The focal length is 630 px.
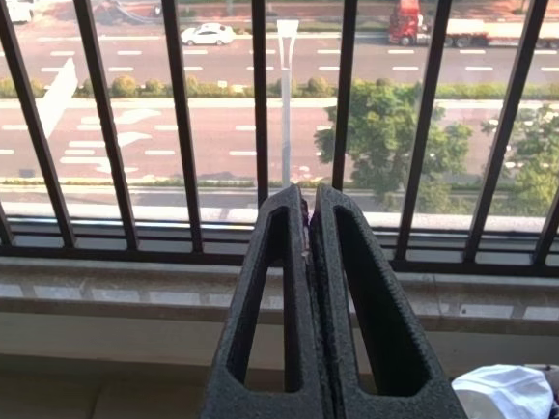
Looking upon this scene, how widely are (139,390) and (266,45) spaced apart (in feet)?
2.487

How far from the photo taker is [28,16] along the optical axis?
0.911 m

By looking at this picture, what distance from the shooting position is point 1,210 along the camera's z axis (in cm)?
115.3

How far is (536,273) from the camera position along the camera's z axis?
115.0cm

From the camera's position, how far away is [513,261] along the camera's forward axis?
3.769ft

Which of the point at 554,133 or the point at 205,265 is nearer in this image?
the point at 554,133

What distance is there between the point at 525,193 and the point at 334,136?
365mm

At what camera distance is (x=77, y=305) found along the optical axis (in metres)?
1.145

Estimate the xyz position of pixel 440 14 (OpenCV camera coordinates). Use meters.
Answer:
(0.216, -0.262, 0.867)

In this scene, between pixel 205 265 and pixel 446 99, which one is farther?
pixel 205 265

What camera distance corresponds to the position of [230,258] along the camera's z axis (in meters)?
1.136

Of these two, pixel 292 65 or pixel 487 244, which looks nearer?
pixel 292 65

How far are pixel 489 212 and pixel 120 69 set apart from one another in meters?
0.641

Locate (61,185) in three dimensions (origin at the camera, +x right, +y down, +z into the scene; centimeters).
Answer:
(-40.0, -4.4, 113.8)

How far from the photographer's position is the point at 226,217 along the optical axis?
117.7cm

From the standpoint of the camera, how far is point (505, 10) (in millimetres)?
875

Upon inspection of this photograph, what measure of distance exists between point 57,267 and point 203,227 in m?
0.294

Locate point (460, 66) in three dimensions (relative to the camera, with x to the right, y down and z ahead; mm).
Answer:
(262, -209, 937)

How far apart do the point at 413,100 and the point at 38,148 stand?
615mm

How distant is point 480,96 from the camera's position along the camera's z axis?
3.179 ft

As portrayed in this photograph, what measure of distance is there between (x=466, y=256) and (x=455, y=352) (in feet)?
0.617
